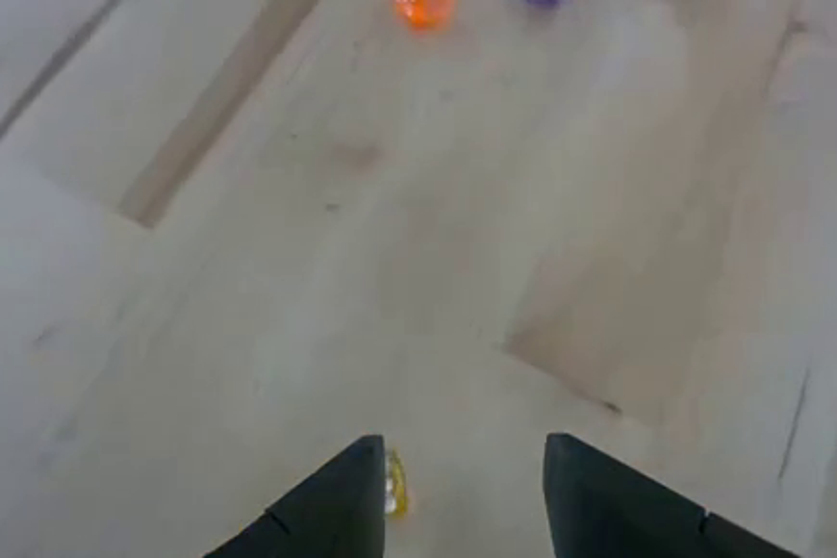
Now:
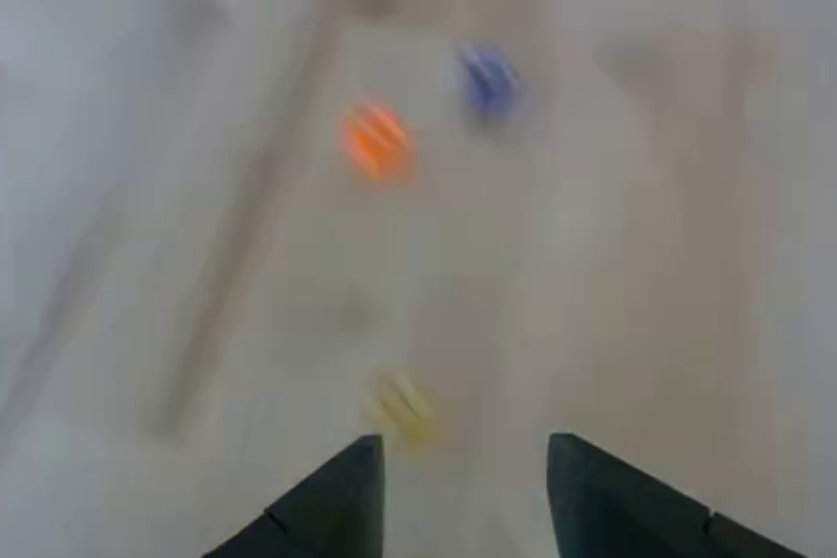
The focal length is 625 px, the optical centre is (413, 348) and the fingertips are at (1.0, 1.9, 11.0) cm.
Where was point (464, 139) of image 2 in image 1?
[511, 21]
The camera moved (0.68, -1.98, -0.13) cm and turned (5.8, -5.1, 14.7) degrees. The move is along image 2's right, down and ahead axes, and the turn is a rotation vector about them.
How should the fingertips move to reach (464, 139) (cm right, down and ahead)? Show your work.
Same point in image 1: (511, 21)
Lens distortion: small
Without the rotation = (511, 21) rotated by (-5.8, 5.1, -14.7) degrees = (486, 74)
Parallax in y = 74 − 139 = -65 px
Pixels from centre = 74 − 348 = -274 px
Depth = (focal length × move down − pixels from centre × move ahead) / parallax = (625 × (-1.98) − (-274) × (-0.13)) / (-65) = (-1237.5 − 35.62) / (-65) = -1273.12 / (-65) = 19.6 cm
Right of the camera = (x − centre x) × depth / focal length = (464 − 413) × 19.6 / 625 = 1.6 cm
Down from the camera = (y − centre y) × depth / focal length = (139 − 348) × 19.6 / 625 = -6.6 cm
From the fingertips = (right, down, depth) − fingertips = (1.6, -6.6, 19.6) − (1.0, 1.9, 11.0) = (0.6, -8.5, 8.6) cm
Between the fingers? no
